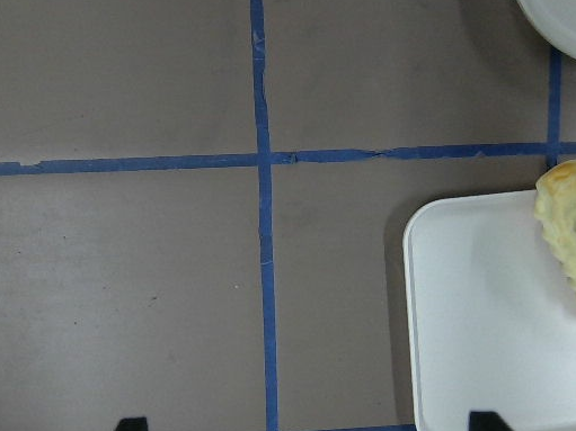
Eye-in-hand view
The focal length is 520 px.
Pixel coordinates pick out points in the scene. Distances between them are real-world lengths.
distance from the point at (471, 351) to the point at (112, 136) is roughly 34.8 cm
distance from the point at (103, 221) to the point at (231, 52) is roughly 16.7 cm
distance from the point at (566, 356) to the point at (86, 330) is roughly 41.1 cm
The distance between the camera and the point at (86, 330) comes out to 42.0 cm.
The distance from the camera to the point at (231, 52) is 41.1 cm.
The depth of the point at (112, 136) is 40.8 cm.
